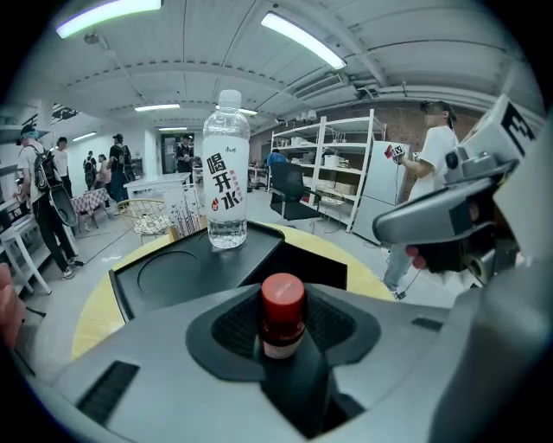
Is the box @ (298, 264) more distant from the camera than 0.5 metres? No
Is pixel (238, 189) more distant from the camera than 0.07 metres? Yes
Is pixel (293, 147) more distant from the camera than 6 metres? No
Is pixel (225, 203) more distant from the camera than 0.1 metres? Yes
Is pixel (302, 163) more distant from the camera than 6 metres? No
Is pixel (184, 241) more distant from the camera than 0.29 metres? No
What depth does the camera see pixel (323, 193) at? 2.65 metres
